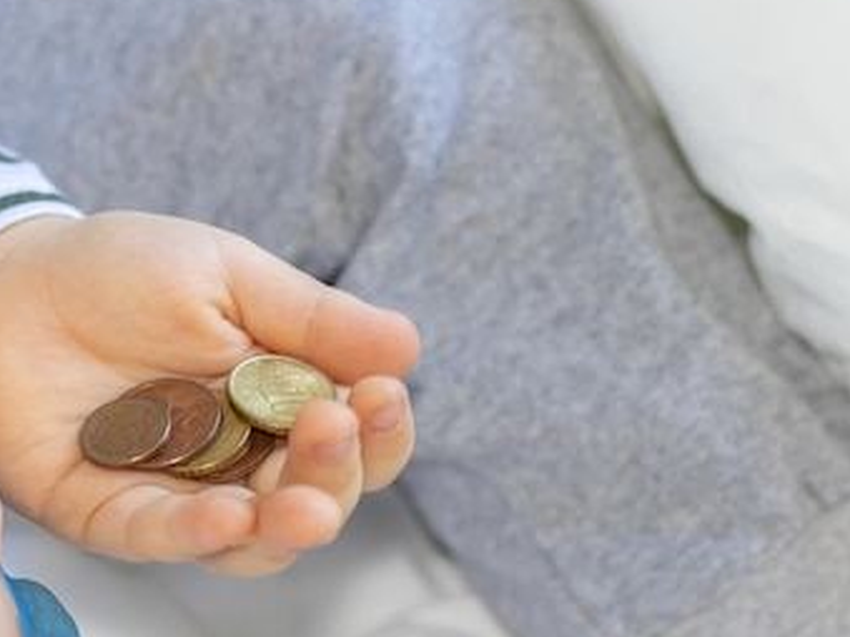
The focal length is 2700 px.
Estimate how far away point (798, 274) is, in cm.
69.1
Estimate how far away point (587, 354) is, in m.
0.683
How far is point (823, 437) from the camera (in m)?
0.692
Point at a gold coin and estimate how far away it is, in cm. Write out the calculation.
Location: (274, 389)
Opposite edges: (226, 392), (332, 384)
Size in the image = sqrt((332 - 226)^2 + (392 - 384)^2) = 106 px
Actual size: about 2.3 cm
Depth = focal length * actual size / size in the image = 2700 * 2.3 / 106 = 58.6 cm
